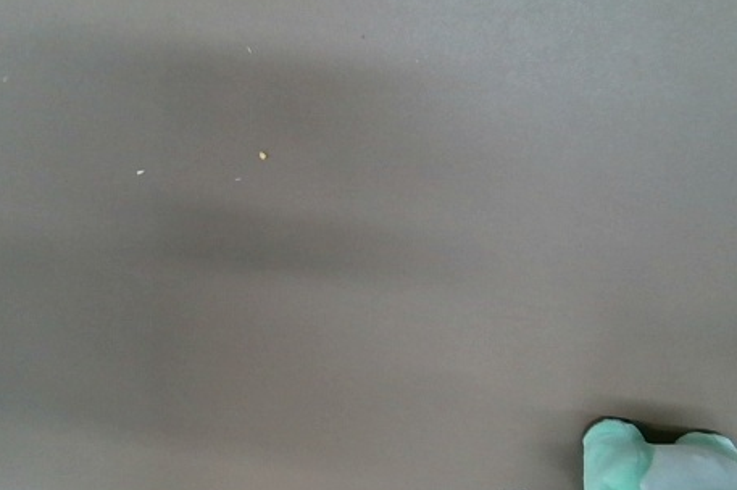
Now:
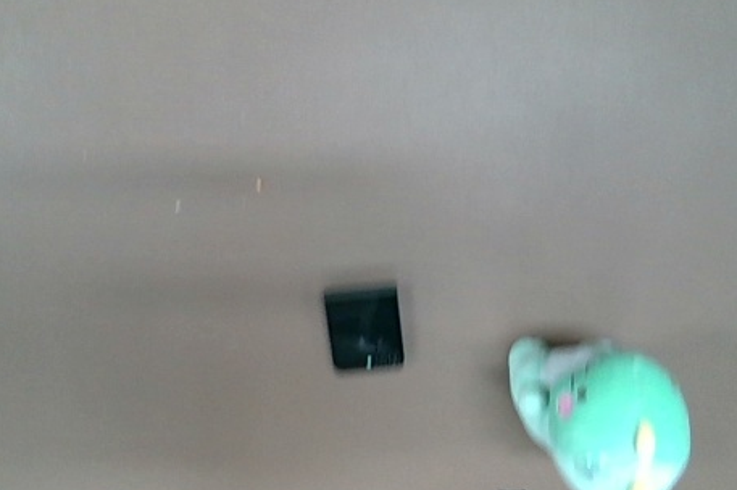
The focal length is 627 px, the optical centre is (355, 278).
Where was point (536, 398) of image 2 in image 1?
out of view
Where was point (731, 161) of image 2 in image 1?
out of view
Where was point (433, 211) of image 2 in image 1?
[513, 226]
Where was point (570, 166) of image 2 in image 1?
[732, 185]
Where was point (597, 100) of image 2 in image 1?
out of view
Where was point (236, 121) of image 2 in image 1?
[233, 53]
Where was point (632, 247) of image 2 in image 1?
out of view
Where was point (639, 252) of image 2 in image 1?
out of view
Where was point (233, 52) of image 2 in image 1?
out of view
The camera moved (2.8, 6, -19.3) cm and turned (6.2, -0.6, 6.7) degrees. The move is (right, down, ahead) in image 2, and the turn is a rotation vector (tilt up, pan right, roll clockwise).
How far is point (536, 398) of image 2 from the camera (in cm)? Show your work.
In image 1: out of view, so can't triangulate
Depth ≈ 53.0 cm
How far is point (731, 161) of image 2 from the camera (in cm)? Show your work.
In image 1: out of view, so can't triangulate
Depth ≈ 55.9 cm
